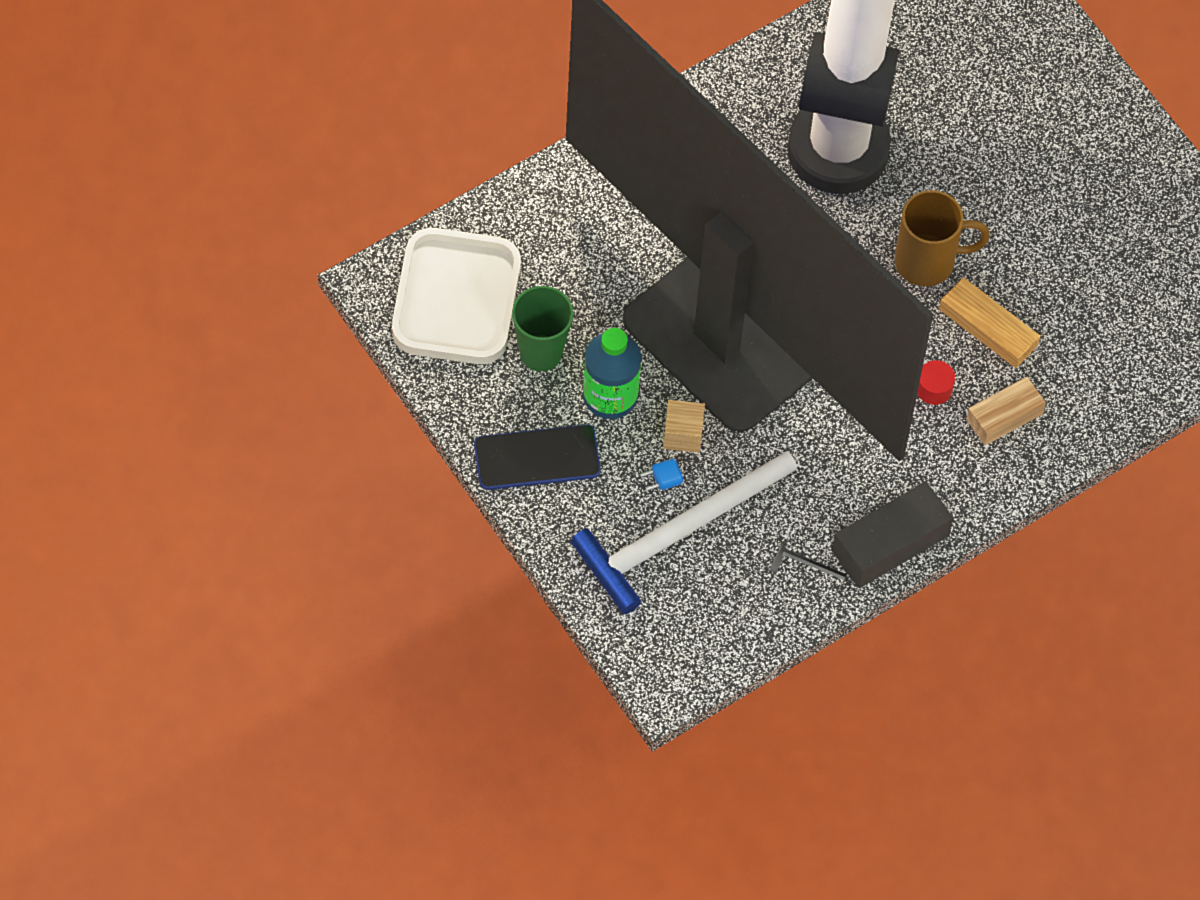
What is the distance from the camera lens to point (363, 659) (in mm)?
6262

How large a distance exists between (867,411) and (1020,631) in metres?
0.999

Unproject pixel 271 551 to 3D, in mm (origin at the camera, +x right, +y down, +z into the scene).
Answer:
(-448, 138, 6329)

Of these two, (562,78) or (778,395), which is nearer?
(778,395)

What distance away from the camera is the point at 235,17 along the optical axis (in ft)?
21.996

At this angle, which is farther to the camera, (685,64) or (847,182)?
(685,64)

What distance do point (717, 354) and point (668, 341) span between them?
6.2cm

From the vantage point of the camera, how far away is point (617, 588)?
5417 millimetres

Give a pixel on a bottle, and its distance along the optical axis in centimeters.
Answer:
(611, 374), 545.0 centimeters

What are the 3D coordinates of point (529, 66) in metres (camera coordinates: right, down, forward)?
(-0.102, -0.552, 6.683)

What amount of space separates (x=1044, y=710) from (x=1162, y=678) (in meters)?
0.170

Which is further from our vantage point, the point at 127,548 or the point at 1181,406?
the point at 127,548

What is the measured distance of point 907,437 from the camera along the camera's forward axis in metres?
5.364

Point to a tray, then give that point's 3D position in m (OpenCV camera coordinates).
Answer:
(456, 296), at (-0.173, -0.185, 5.607)

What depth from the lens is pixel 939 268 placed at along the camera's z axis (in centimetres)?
560.1

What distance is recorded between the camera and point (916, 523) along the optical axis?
5440 millimetres

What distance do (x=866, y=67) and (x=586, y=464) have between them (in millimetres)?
576

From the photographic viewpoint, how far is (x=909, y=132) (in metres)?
5.732

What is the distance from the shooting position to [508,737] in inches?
244.79
